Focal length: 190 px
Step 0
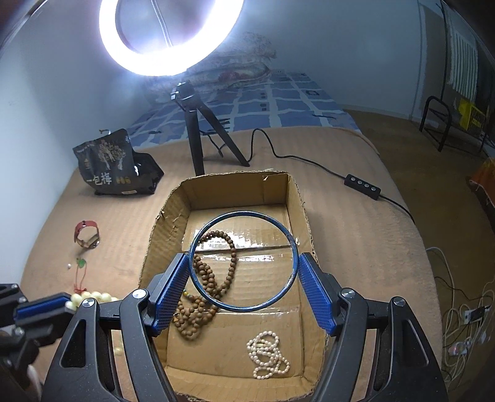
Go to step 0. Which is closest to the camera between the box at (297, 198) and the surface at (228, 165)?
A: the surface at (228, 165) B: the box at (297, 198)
B

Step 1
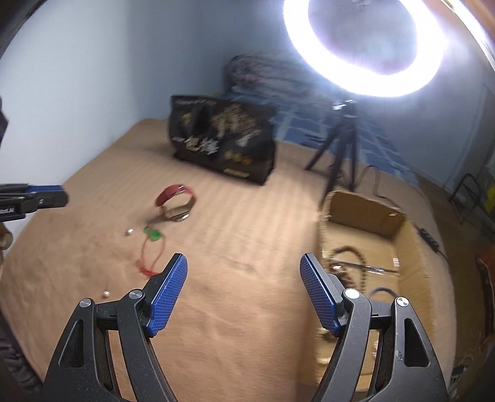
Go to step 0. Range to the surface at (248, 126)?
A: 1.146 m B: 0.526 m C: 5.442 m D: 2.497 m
B

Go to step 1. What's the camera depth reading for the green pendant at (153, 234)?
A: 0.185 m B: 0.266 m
B

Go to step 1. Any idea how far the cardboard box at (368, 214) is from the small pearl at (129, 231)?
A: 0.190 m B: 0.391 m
B

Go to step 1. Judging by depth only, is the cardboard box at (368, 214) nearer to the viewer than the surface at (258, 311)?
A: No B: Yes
A

